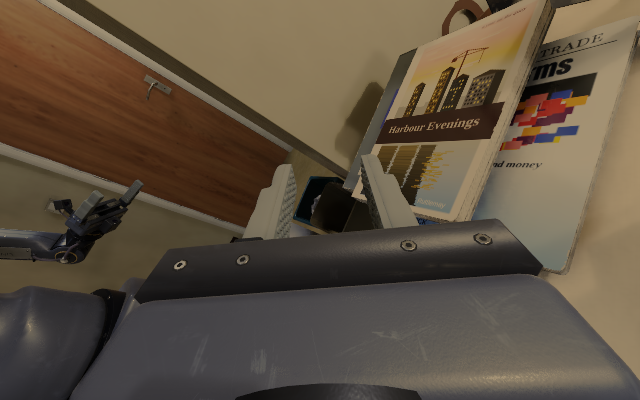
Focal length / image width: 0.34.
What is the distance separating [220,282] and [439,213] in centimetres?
22.4

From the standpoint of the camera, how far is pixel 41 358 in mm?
242

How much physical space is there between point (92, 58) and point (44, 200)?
0.926 meters

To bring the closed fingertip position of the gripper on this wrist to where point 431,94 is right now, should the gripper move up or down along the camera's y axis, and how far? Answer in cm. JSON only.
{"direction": "up", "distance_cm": 11.9}

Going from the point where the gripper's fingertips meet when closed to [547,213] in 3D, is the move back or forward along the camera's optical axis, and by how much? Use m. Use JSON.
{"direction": "forward", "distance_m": 0.050}

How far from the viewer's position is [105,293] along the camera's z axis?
1.094ft

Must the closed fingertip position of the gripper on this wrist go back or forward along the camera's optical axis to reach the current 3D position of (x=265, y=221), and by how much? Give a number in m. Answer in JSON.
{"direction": "back", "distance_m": 0.054}

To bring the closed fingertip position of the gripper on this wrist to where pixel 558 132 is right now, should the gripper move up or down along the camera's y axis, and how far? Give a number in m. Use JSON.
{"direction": "up", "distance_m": 0.046}

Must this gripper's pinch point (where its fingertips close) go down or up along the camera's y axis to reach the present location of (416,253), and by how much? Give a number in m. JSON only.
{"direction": "down", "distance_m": 0.034}

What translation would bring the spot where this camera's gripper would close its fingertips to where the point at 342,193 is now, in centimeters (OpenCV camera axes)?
(7.6, -0.5, 69.1)

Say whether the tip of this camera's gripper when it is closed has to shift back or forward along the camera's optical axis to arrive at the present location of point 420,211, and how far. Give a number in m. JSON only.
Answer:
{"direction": "forward", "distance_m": 0.092}

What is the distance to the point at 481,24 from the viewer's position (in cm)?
29.2

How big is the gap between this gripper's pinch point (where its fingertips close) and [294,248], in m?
0.095

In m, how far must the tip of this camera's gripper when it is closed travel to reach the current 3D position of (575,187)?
0.220

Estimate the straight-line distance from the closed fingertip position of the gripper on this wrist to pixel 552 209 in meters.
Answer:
0.209

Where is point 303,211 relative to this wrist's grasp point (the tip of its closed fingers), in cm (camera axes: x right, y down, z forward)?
(-7.8, 7.0, 89.6)

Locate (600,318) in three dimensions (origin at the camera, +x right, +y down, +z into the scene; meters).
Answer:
(0.222, 0.094, 0.189)

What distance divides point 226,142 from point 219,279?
195.0cm

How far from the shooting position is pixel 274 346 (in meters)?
0.051

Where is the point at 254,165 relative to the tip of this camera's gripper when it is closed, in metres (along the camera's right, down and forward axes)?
(-0.551, -0.269, 1.822)
